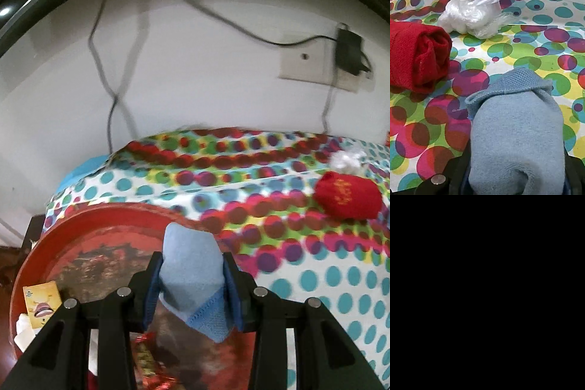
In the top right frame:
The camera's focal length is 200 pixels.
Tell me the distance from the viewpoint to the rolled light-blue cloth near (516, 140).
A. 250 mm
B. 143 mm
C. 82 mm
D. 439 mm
C.
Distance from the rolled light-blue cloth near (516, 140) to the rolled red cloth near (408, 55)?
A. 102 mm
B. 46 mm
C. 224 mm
A.
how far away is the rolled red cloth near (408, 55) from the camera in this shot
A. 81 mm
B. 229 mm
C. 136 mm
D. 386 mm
C.
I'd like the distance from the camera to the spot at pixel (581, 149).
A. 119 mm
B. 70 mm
A.
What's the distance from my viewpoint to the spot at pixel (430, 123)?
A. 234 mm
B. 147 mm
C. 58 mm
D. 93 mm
B.
